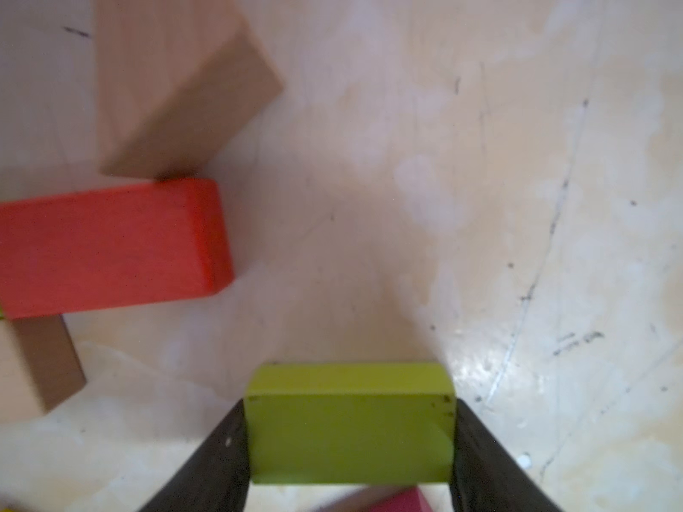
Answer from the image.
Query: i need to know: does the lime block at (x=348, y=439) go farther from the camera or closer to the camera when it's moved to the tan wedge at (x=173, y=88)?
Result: Closer
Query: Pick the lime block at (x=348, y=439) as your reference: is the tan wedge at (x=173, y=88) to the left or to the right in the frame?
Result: Left
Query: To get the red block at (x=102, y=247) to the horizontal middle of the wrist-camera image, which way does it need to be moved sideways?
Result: Right
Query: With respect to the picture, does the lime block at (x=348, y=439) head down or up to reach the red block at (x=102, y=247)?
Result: Up
